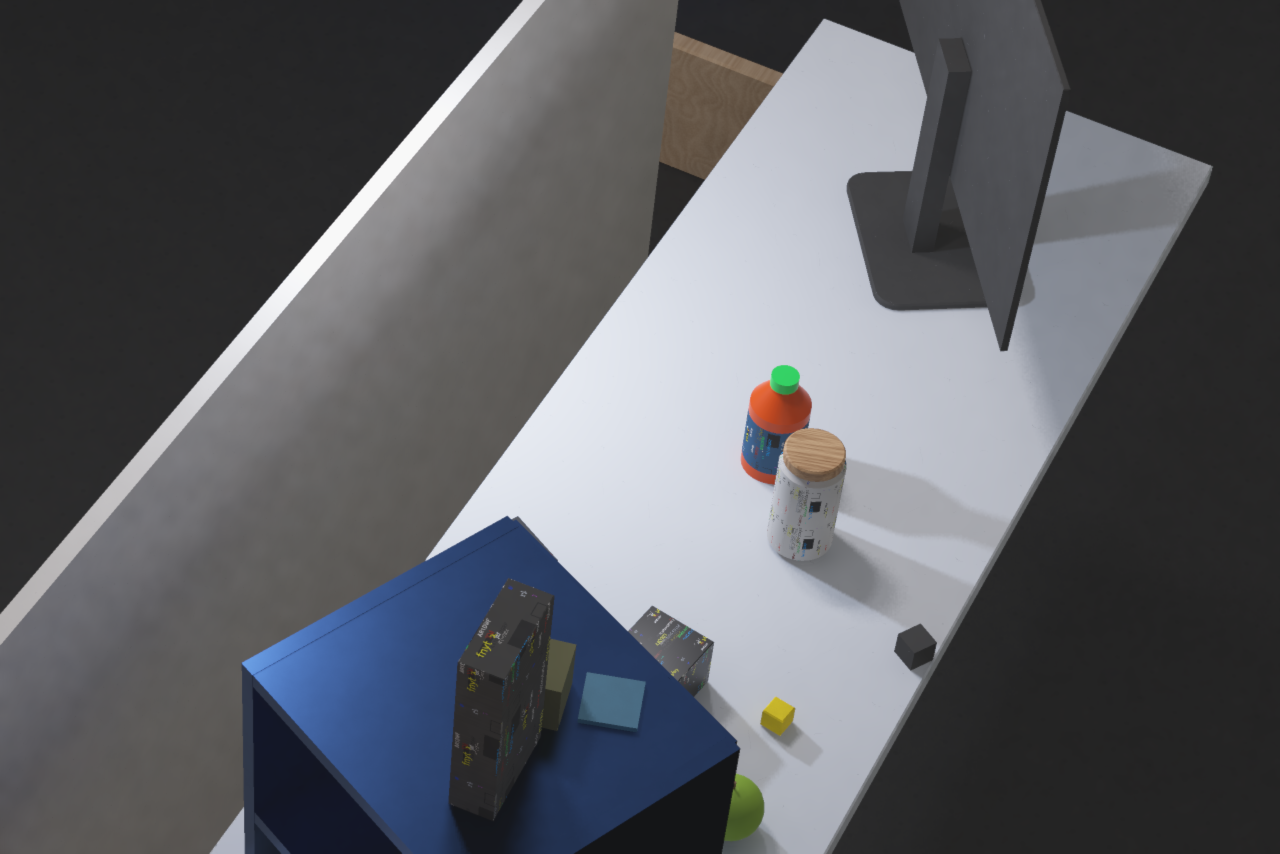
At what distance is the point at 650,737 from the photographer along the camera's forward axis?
2.58m

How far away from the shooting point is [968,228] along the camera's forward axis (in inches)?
134.46

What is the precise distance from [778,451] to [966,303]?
362 millimetres

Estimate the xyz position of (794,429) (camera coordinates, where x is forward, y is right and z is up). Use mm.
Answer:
(3263, 160, -3)

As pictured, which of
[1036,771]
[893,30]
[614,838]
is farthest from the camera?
[893,30]

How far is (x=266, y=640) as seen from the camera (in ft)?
11.38

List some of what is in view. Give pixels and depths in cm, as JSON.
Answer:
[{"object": "block", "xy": [915, 647], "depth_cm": 315.0}, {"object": "box", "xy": [500, 698], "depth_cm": 239.4}]

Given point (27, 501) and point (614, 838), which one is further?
point (27, 501)

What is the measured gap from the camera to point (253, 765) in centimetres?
268.0

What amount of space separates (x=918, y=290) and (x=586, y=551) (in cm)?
54.5

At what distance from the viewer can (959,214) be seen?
11.860 feet

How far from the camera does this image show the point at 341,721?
2.56 meters

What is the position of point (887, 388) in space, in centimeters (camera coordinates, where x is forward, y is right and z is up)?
(343.1, 27.0, 4.2)

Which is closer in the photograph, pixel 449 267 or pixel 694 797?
pixel 694 797

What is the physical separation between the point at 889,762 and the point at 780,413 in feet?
3.63

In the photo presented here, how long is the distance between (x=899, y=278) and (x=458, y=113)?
1.768 feet

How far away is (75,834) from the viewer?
3.17 metres

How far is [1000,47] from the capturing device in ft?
10.69
